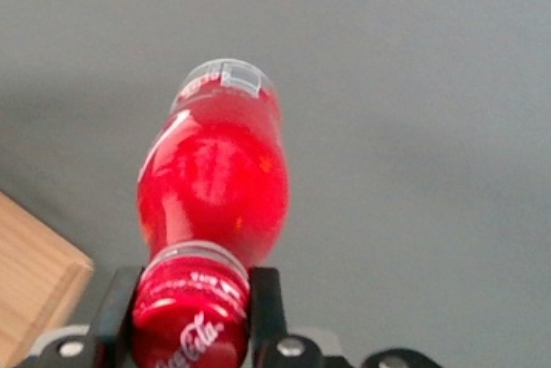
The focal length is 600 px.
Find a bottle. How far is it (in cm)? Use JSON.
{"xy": [213, 175], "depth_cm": 17.1}
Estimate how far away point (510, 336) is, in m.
0.638
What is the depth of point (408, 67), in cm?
57.3
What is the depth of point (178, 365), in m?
0.128
